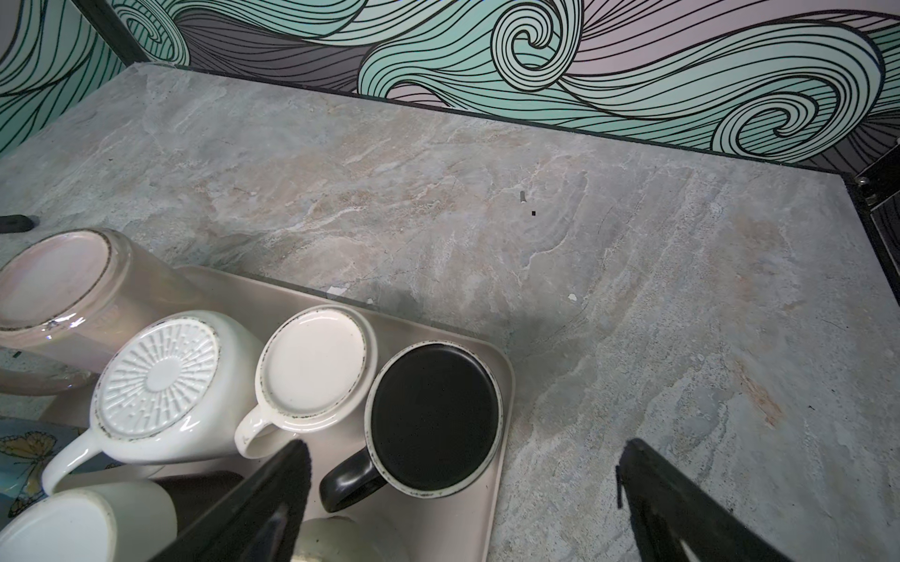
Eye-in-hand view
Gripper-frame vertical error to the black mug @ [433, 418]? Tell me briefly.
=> Move the gripper 5.9 cm down.
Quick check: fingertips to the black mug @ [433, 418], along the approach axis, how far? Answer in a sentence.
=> The approach depth from the fingertips to the black mug @ [433, 418] is about 6.3 cm.
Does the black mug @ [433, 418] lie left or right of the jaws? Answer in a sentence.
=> In the photo, the black mug @ [433, 418] is found to the left of the gripper.
